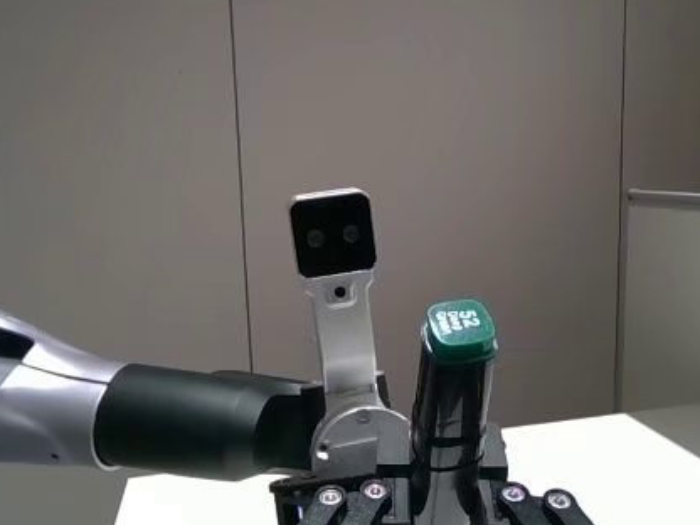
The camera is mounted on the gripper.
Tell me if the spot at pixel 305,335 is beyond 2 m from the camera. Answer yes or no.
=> No
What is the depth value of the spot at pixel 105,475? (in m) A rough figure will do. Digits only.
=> 1.6
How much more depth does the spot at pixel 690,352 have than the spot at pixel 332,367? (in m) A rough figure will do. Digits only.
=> 0.9
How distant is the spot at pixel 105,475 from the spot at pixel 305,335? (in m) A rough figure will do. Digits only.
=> 0.6
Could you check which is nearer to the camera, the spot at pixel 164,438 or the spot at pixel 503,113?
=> spot at pixel 164,438
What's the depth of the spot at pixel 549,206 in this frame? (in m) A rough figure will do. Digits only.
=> 1.8
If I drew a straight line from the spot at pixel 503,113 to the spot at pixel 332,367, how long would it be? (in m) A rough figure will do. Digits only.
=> 1.5
